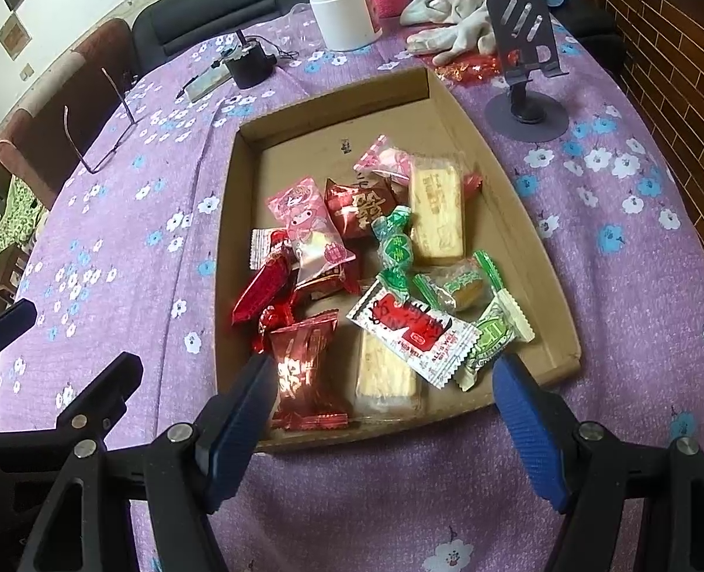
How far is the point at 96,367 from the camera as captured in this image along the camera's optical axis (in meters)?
0.297

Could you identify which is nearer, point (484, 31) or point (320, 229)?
point (320, 229)

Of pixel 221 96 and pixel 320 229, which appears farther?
pixel 221 96

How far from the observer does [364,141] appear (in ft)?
1.045

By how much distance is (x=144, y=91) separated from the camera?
62.6 centimetres

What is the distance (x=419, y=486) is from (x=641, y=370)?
151 mm

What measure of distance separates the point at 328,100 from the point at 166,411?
1.046ft

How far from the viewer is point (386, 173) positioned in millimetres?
266

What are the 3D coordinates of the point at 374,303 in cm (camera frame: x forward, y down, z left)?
(21.7, 1.1, -1.4)

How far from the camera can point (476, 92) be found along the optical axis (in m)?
0.315

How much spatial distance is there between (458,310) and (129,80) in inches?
77.19

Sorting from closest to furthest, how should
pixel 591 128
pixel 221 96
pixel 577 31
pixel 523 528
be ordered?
1. pixel 523 528
2. pixel 591 128
3. pixel 221 96
4. pixel 577 31

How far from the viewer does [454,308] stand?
0.201m

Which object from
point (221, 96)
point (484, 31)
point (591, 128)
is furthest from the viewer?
point (221, 96)

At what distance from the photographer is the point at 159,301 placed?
30.8cm

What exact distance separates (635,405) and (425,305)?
146 mm

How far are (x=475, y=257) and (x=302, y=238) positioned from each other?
114 mm

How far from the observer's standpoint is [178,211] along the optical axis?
0.362m

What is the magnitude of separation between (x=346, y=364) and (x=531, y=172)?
208 millimetres

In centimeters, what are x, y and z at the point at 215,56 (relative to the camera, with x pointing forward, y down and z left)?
(56.9, -44.4, 28.3)

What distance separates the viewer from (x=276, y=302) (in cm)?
24.5

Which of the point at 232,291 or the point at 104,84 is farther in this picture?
the point at 104,84

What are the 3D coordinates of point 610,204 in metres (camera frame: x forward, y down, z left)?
(0.216, -0.060, -0.195)
